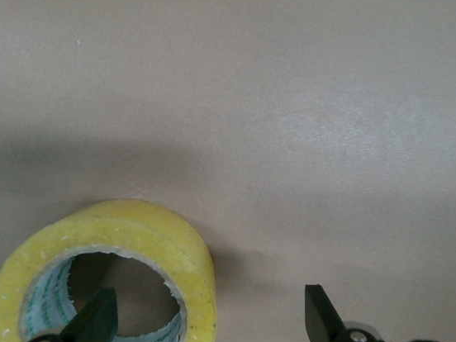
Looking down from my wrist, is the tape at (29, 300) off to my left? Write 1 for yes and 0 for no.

1

